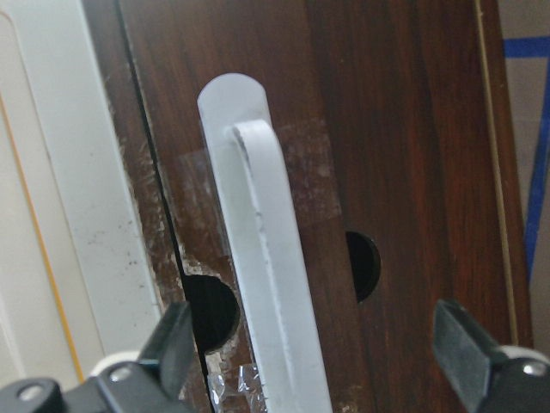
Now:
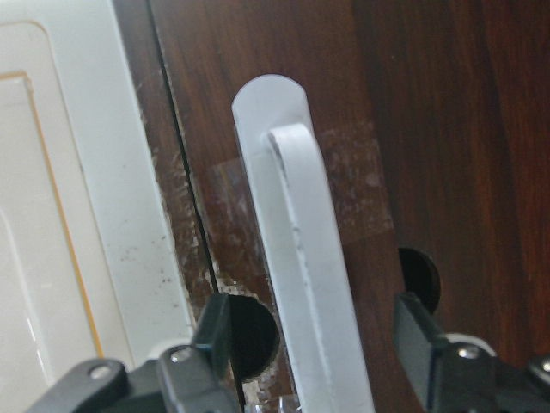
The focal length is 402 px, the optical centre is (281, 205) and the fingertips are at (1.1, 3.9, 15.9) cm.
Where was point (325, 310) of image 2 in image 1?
[283, 285]
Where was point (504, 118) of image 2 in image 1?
[435, 119]
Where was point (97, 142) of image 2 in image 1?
[64, 130]
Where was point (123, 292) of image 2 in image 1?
[90, 274]
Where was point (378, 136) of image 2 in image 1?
[329, 132]
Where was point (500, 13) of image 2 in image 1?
[434, 26]
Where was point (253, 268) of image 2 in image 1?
[217, 249]
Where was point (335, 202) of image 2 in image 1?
[292, 190]
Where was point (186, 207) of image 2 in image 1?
[152, 194]
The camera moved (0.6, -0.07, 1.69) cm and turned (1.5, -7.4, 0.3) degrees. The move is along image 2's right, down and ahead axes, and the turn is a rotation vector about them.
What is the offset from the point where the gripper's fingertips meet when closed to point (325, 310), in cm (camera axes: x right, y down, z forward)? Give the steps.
In image 1: (283, 285)
Lens distortion: small
Corrected for the turn = (283, 285) rotated by (-1.5, 7.4, -0.3) degrees = (336, 297)
Shift in y = 297 - 310 = -13 px
Pixels from centre = 297 - 205 = 92 px
Depth = (focal length * move down - pixels from centre * move ahead) / shift = (402 * (-0.07) - 92 * 1.69) / (-13) = (-28.14 - 155.48) / (-13) = -183.62 / (-13) = 14.1 cm
Right of the camera = (x - centre x) * depth / focal length = (325 - 281) * 14.1 / 402 = 1.5 cm
Down from the camera = (y - centre y) * depth / focal length = (310 - 205) * 14.1 / 402 = 3.7 cm
From the fingertips = (right, down, depth) - fingertips = (1.5, 3.7, 14.1) - (1.1, 3.9, 15.9) = (0.4, -0.2, -1.8) cm
Would closing now pinch that exact spot? yes
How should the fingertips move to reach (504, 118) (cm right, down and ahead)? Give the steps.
In image 1: (435, 119)
Lens distortion: small
Corrected for the turn = (435, 119) rotated by (-1.5, 7.4, -0.3) degrees = (496, 124)
Shift in x = 496 - 504 = -8 px, too small to triangulate
Depth ≈ 18.6 cm
Right of the camera = (x - centre x) * depth / focal length = (504 - 281) * 18.6 / 402 = 10.3 cm
Down from the camera = (y - centre y) * depth / focal length = (118 - 205) * 18.6 / 402 = -4.0 cm
From the fingertips = (right, down, depth) - fingertips = (10.3, -4.0, 18.6) - (1.1, 3.9, 15.9) = (9.2, -7.9, 2.7) cm
Would closing now pinch that exact spot? no
